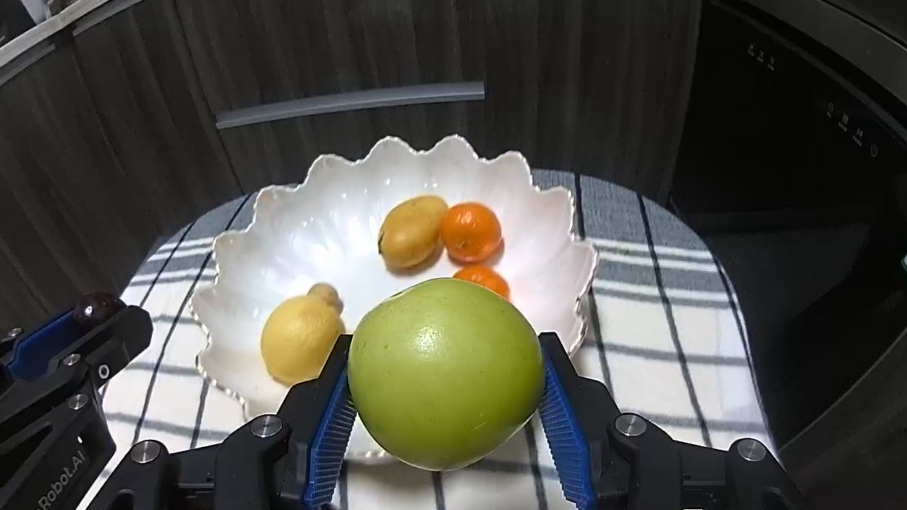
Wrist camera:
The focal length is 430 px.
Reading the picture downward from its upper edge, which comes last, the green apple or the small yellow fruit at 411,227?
The green apple.
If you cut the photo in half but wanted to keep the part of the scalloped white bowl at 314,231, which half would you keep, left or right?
Left.
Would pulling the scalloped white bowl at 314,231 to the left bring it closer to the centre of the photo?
No.
